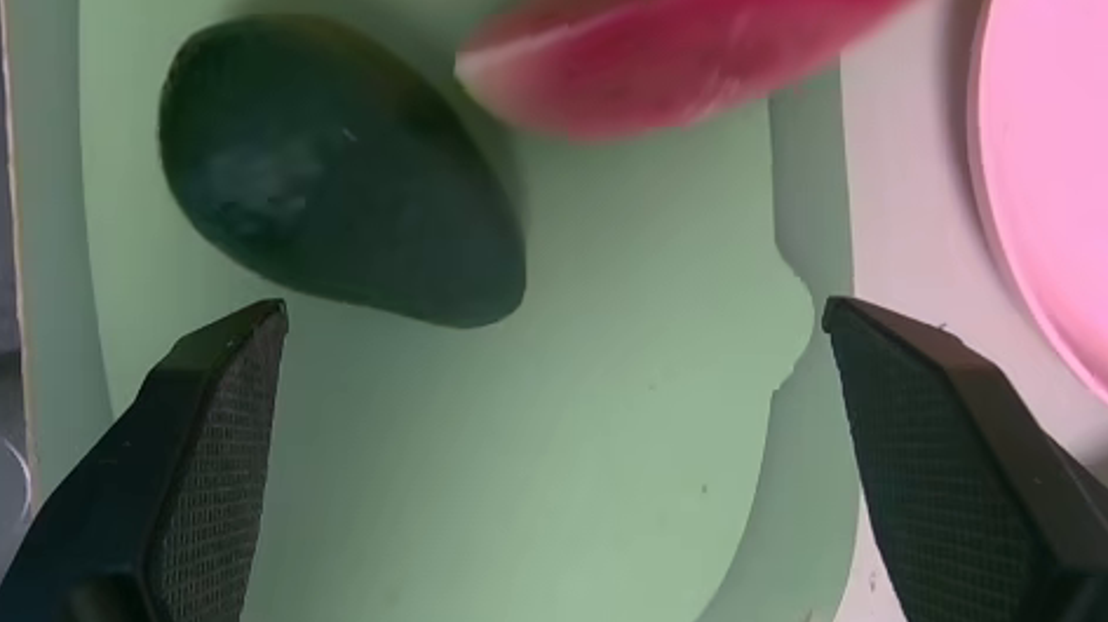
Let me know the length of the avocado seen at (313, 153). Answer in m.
around 0.081 m
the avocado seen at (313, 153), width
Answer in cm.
around 5.7 cm
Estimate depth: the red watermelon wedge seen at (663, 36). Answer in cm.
around 18.9 cm
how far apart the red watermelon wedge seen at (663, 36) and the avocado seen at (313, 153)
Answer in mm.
around 76 mm
